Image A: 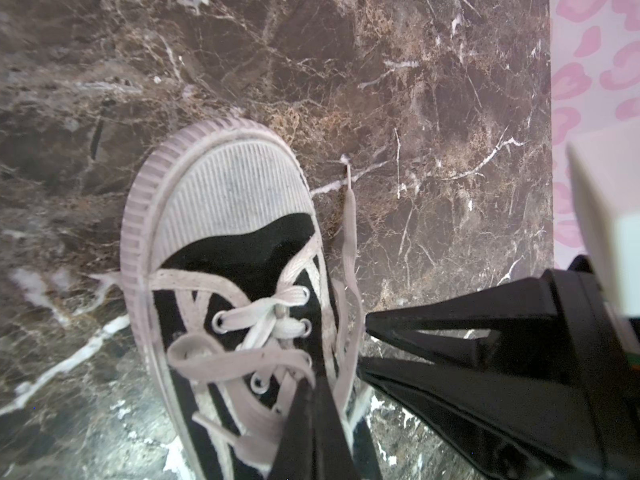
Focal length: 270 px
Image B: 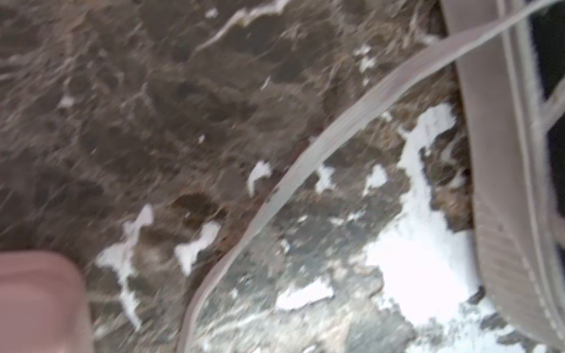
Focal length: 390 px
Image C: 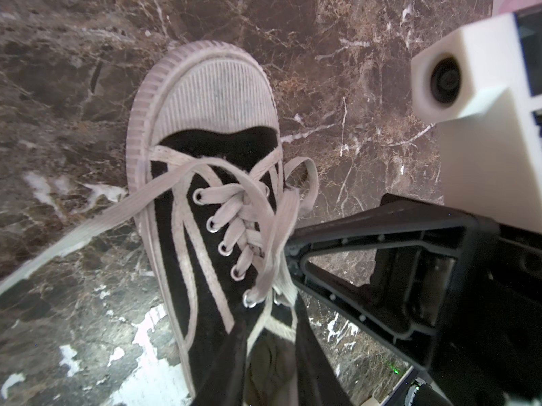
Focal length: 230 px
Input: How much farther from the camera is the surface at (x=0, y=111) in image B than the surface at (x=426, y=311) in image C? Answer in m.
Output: 0.029 meters.
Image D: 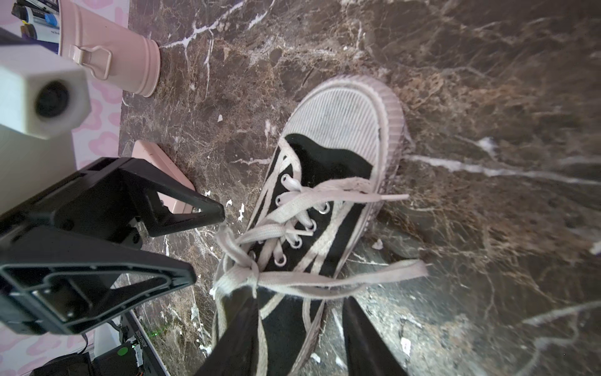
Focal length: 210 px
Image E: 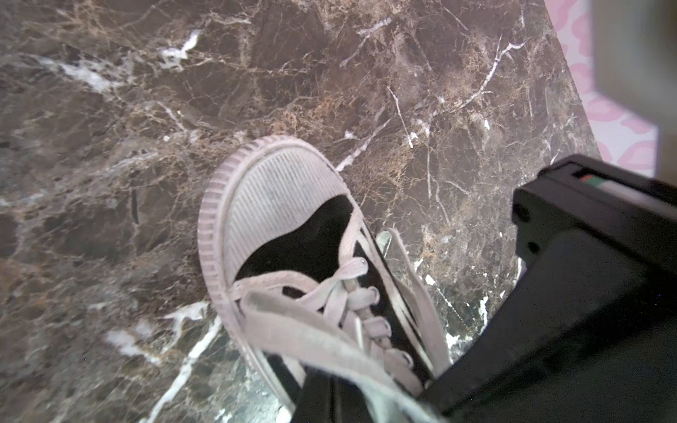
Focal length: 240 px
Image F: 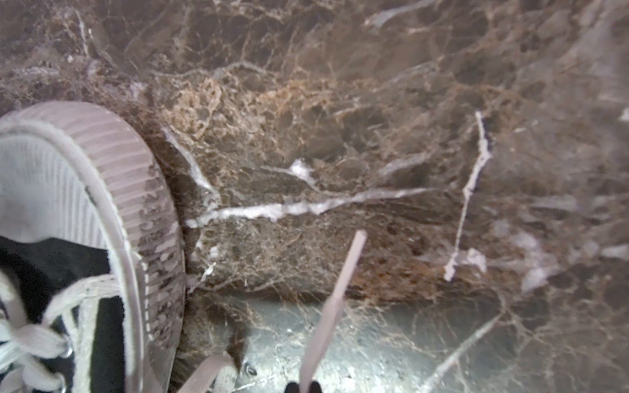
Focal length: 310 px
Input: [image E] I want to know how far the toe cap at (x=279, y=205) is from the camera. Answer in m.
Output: Approx. 0.118 meters.
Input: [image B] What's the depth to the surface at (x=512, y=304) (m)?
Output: Approx. 0.152 meters.
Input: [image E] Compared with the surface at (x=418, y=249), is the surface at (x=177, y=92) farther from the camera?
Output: No.
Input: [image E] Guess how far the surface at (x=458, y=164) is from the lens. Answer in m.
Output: Approx. 0.245 meters.
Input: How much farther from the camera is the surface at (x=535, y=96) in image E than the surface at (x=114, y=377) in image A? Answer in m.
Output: 0.216 meters.
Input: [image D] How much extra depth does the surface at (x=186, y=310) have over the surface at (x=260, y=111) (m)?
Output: Approx. 0.098 meters.
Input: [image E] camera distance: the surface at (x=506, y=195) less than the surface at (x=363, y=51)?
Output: No.
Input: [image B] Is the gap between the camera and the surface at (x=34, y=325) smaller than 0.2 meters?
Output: Yes.
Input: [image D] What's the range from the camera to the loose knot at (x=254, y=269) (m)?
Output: Approx. 0.129 meters.
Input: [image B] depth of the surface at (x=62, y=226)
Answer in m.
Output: Approx. 0.136 meters.
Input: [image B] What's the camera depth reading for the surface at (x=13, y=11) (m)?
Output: Approx. 0.125 meters.
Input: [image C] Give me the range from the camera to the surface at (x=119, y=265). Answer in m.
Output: Approx. 0.143 meters.
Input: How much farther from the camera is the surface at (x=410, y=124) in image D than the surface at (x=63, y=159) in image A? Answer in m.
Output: 0.040 meters.
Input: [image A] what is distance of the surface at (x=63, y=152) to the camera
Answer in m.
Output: Approx. 0.108 meters.
